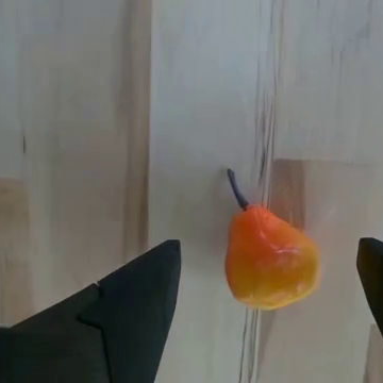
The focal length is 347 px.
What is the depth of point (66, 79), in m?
0.117
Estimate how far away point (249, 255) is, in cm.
10.5
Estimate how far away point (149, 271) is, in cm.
8.0
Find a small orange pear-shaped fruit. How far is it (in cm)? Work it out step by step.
Location: (267, 258)
Opposite edges: (229, 239), (310, 241)
Size in pixels = √((310 − 229)² + (241 − 239)²) = 81 px
Actual size ≈ 2.6 cm
Depth = focal length × actual size / size in pixels = 347 × 2.6 / 81 = 11.1 cm
